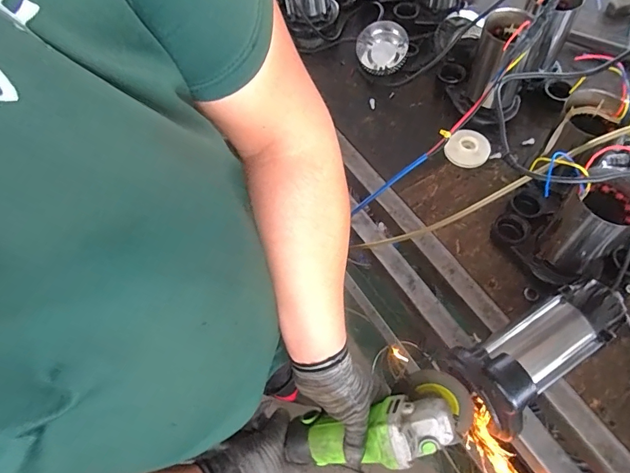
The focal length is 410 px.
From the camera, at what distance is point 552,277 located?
579 mm

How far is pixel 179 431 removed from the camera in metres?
0.35

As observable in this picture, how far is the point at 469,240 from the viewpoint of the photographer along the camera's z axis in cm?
64.8

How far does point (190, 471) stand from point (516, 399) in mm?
372

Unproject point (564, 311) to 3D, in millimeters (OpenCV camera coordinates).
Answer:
(322, 97, 490)

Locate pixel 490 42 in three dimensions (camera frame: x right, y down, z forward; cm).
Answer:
(30.4, -33.2, 68.6)

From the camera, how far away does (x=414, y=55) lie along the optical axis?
33.28 inches

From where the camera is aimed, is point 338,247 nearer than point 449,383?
Yes

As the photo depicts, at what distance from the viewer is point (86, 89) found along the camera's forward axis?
0.18 meters

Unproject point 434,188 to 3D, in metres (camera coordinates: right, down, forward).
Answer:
(0.211, -0.084, 0.701)

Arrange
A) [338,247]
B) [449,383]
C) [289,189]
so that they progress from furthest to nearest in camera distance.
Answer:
[449,383]
[338,247]
[289,189]

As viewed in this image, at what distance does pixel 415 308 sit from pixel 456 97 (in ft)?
1.37

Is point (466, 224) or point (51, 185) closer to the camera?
point (51, 185)

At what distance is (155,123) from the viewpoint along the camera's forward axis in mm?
213

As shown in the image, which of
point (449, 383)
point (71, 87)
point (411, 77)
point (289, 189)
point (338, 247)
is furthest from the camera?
point (411, 77)

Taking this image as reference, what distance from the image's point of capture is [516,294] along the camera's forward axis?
0.59 m

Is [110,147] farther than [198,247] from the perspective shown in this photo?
No

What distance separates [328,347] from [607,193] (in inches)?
16.69

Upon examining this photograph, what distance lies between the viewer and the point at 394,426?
1.488ft

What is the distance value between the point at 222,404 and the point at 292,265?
0.14 meters

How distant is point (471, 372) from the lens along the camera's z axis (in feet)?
1.51

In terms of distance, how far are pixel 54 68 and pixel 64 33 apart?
1.6cm

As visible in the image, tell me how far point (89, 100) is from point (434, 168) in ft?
2.05
